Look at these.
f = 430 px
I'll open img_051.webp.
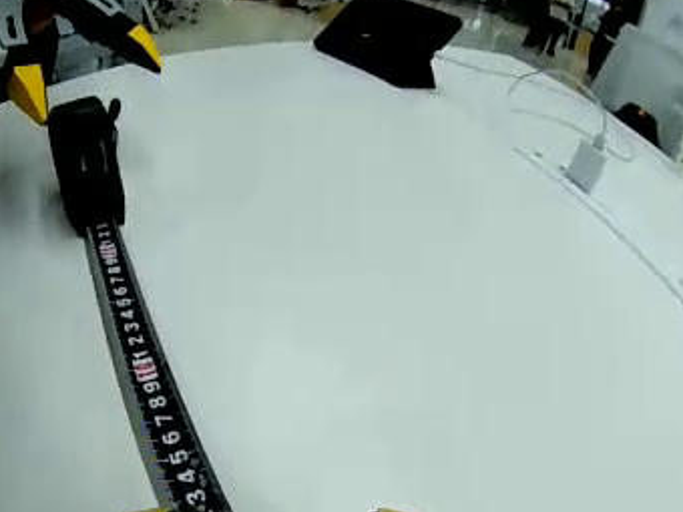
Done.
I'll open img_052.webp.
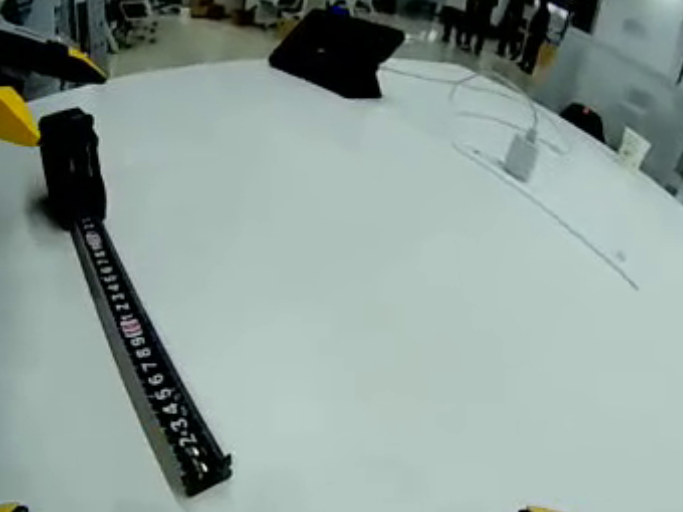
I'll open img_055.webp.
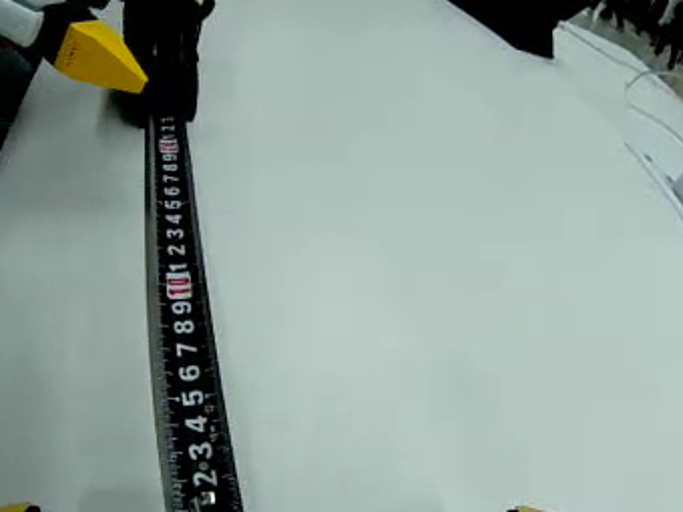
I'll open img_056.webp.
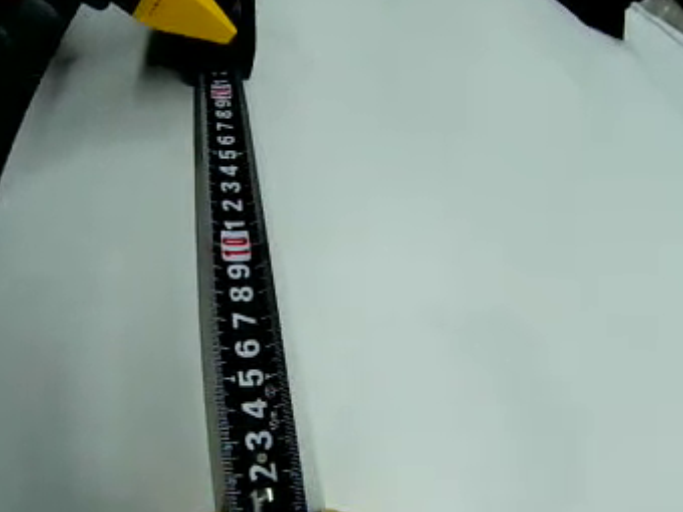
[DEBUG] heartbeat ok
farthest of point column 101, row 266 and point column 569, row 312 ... point column 569, row 312
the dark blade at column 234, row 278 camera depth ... 14.6 centimetres
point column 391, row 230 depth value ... 17.8 centimetres
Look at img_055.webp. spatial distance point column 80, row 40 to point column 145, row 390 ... 17.1 centimetres
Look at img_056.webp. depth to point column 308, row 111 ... 21.2 centimetres
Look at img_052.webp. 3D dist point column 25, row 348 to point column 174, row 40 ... 363.4 centimetres
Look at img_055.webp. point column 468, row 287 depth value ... 20.8 centimetres
